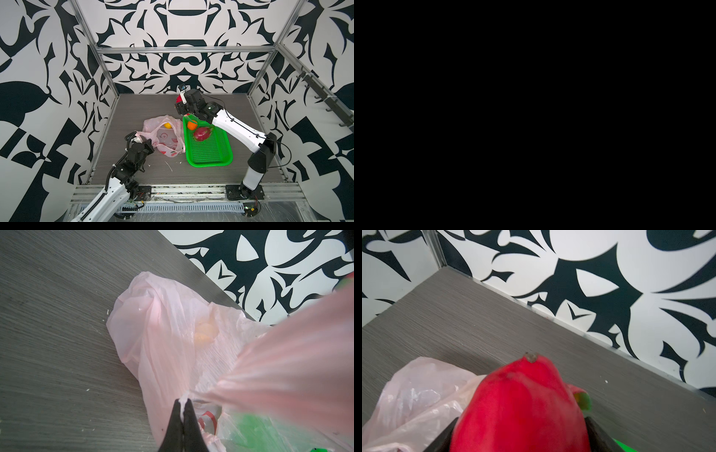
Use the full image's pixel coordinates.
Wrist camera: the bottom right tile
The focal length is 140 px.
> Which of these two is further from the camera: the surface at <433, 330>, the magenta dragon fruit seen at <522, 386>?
The surface at <433, 330>.
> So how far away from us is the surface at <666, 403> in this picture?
Approximately 17.4 inches.
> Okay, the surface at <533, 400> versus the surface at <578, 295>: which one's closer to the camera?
The surface at <533, 400>.
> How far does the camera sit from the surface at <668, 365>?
Approximately 19.8 inches.
